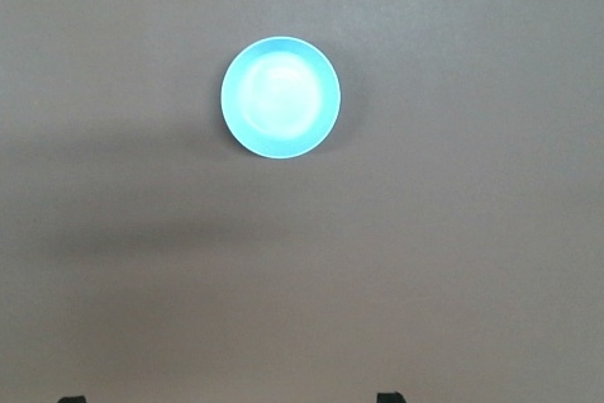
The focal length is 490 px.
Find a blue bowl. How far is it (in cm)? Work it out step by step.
Location: (281, 95)
Endpoints: (280, 37), (280, 159)
Span in the image = 159 - 37 = 122 px
Real span ≈ 12.3 cm
Depth = focal length * real span / span in the image = 490 * 12.3 / 122 = 49.4 cm
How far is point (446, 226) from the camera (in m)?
0.57
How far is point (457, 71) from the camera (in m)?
0.52
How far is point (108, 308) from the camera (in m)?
0.62
